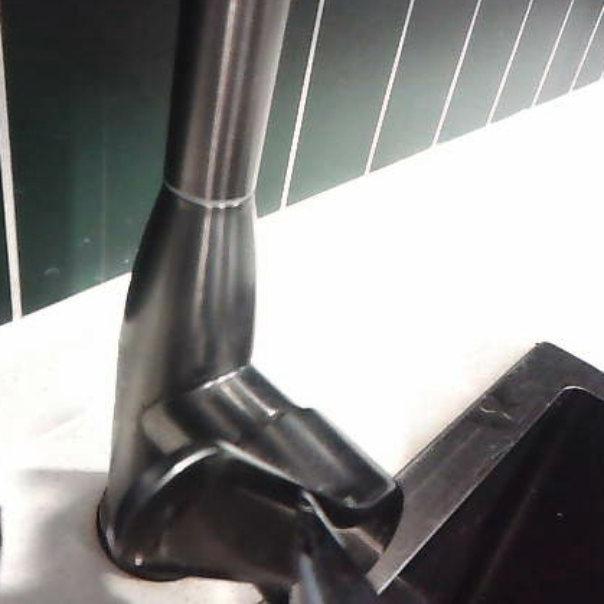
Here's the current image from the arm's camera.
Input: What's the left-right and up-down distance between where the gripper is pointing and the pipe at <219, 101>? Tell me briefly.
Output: Translate 0.011 m to the right and 0.038 m up.
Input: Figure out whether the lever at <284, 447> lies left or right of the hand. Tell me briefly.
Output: Right.
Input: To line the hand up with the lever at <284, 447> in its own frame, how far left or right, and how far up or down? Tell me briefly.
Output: Go 0.028 m to the right and 0.045 m down.
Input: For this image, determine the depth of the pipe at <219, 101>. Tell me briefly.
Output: That's 0.151 m.
